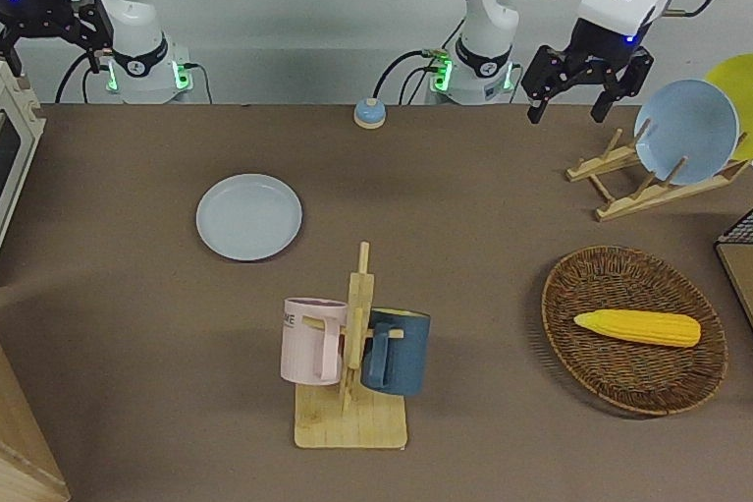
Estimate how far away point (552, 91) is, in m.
0.74
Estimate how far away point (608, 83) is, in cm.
74.0
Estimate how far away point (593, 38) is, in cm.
68.1
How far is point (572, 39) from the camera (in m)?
0.71
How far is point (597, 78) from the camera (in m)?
0.74
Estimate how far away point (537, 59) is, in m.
0.73
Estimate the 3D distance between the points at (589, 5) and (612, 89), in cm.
16.9
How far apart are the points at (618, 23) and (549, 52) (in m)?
0.11
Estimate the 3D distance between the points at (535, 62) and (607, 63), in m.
0.08
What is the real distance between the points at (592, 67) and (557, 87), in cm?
4.5
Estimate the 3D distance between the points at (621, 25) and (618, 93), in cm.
17.6
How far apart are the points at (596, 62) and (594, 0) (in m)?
0.12
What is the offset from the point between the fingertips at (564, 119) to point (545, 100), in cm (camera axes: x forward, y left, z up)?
-4.6, 4.2, 1.6
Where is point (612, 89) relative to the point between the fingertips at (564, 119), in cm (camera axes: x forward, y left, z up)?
-4.9, -4.0, 2.9
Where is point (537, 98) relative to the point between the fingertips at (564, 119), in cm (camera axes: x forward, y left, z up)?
-4.5, 5.1, 1.9
